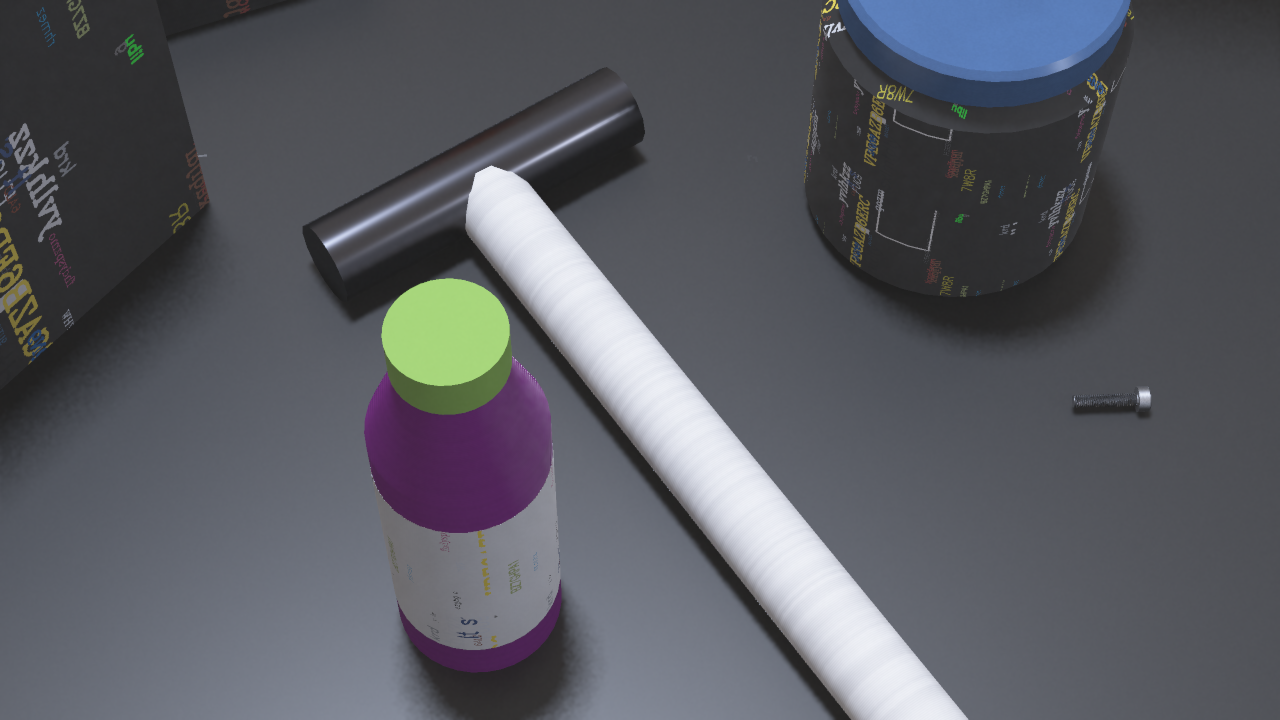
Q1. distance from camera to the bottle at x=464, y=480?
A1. 54.9 cm.

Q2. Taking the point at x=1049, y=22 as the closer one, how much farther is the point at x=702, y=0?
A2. 14.5 cm.

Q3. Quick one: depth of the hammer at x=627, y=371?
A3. 66.1 cm.

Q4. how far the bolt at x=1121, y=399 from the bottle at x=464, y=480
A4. 22.8 cm.

